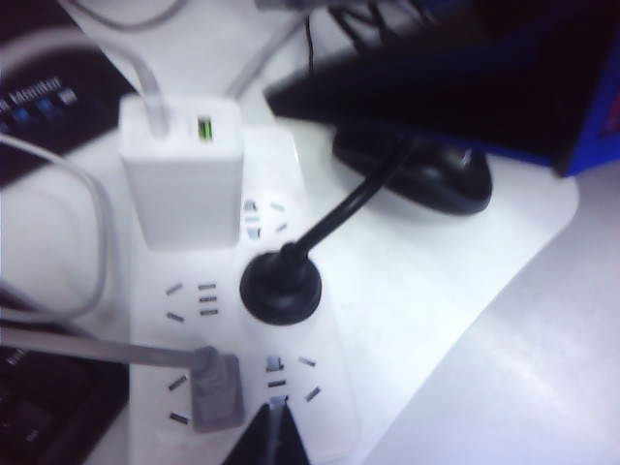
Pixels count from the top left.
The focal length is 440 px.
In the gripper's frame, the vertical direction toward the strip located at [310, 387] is down.
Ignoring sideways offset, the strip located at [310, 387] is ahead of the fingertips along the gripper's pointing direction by 7.2 centimetres.
